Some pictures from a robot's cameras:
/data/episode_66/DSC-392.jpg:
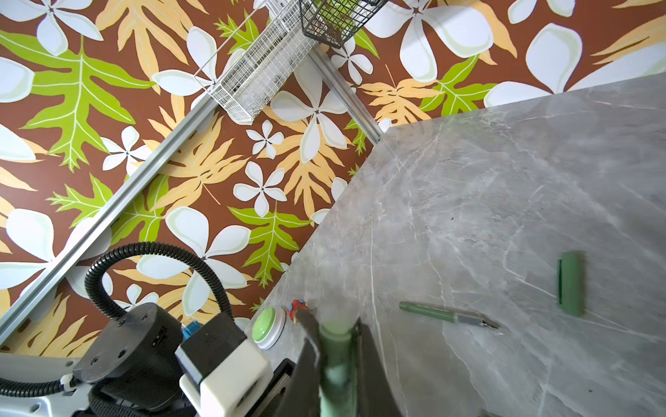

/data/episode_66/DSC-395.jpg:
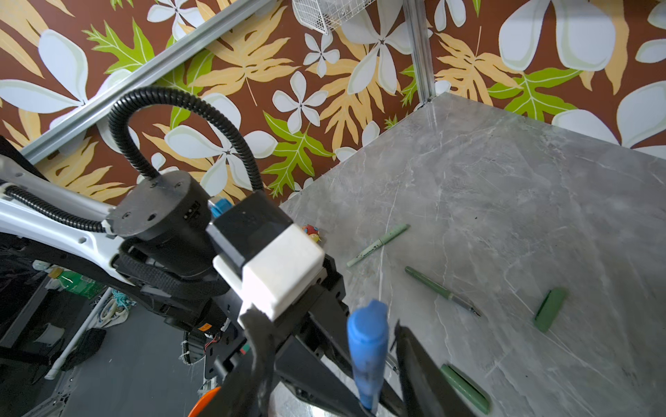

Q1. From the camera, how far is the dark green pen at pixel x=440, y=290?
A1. 36.1 cm.

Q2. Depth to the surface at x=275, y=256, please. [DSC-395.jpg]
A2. 9.9 cm.

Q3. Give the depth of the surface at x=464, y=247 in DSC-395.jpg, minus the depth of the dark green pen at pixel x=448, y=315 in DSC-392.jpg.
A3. 11.1 cm.

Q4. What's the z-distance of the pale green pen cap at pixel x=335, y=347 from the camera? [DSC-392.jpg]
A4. 8.0 cm.

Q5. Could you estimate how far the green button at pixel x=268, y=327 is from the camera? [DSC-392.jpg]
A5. 50.4 cm.

